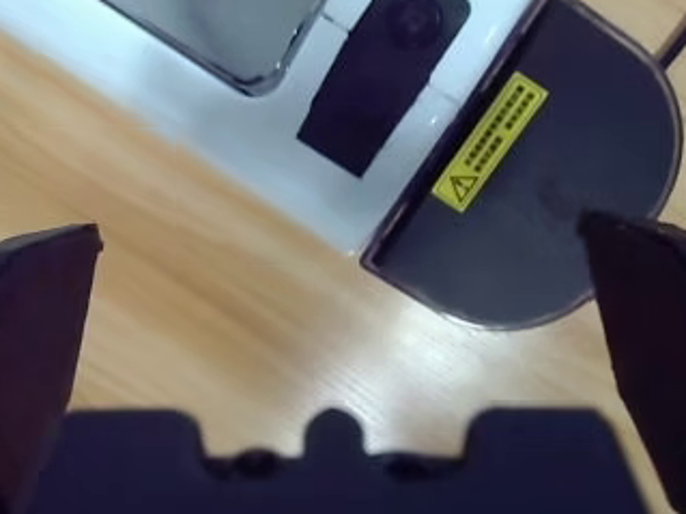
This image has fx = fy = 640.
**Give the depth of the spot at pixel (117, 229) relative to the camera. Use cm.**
Somewhere near 38.9 cm.

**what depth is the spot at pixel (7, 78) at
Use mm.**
I'd say 381 mm.

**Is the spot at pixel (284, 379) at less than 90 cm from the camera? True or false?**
True.

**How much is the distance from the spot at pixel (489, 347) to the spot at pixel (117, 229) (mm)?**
237 mm or so.

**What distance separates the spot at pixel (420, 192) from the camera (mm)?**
Depth: 207 mm.

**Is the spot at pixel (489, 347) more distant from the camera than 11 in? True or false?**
True.

